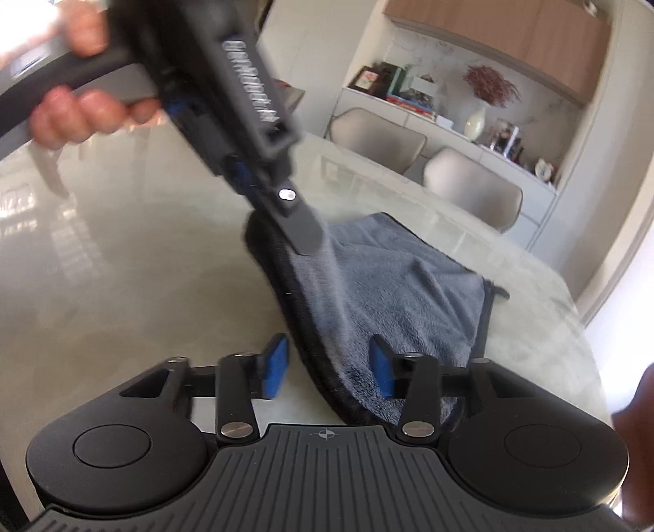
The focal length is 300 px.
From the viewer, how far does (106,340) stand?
13.2 centimetres

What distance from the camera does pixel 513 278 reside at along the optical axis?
0.441m

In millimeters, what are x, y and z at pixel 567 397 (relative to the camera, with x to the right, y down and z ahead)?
(246, 131, 222)

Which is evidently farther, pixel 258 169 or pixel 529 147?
pixel 529 147

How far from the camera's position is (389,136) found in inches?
50.18

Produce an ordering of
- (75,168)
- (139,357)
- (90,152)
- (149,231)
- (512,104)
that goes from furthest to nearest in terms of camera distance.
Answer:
(512,104) → (90,152) → (75,168) → (149,231) → (139,357)

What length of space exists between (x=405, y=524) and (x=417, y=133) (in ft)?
4.711

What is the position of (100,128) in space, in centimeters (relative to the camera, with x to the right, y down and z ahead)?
(-9.4, -5.9, 9.0)

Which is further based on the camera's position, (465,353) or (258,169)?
(465,353)

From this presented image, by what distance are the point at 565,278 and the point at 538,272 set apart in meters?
0.964

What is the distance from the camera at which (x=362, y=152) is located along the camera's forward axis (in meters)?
1.327

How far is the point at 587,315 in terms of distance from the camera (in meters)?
0.982

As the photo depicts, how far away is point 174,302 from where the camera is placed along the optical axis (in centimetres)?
17.5

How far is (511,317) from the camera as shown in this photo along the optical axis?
318mm

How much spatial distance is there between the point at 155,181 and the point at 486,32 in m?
1.691

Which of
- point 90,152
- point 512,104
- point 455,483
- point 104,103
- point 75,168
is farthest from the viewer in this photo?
point 512,104

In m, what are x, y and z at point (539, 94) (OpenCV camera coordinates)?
(1.201, -1.000, 1.217)

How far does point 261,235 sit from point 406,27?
2009 millimetres

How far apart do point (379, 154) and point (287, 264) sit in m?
1.282

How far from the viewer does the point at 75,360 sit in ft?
0.370

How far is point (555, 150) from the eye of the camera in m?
1.279

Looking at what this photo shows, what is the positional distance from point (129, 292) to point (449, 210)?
64.6cm

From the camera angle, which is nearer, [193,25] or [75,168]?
[193,25]
